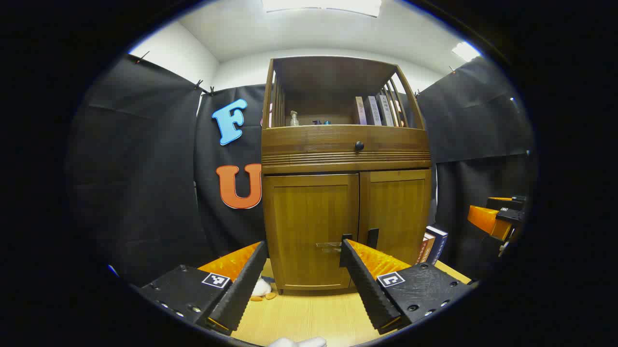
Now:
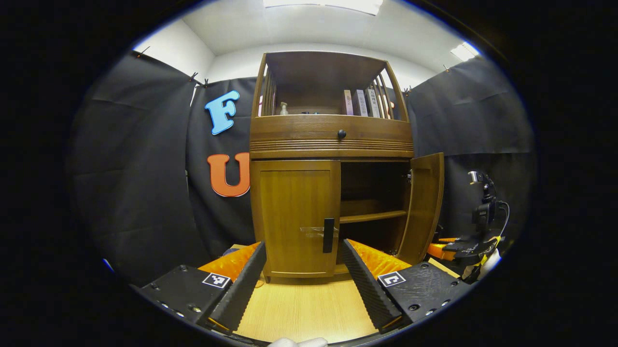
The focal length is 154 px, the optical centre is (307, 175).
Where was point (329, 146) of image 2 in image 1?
[346, 159]
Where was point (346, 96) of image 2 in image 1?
[358, 103]
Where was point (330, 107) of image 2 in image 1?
[341, 115]
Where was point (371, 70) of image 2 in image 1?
[381, 75]
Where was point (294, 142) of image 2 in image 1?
[309, 155]
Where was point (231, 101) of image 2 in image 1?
[239, 110]
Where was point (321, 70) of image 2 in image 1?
[330, 77]
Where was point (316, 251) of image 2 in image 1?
[333, 265]
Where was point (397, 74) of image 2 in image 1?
[408, 79]
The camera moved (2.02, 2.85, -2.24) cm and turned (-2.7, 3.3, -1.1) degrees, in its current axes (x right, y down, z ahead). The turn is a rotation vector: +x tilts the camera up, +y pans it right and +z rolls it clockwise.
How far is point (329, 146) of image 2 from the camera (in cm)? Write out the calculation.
In image 1: (346, 159)
Lens distortion: small
Corrected for the turn = (346, 159) rotated by (2.7, -3.3, 1.1) degrees = (337, 153)
Disparity in x = 337 - 329 = 8 px, too small to triangulate
Depth ≈ 44.5 cm
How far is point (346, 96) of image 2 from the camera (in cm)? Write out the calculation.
In image 1: (358, 103)
Lens distortion: too large to triangulate
Depth ≈ 65.3 cm
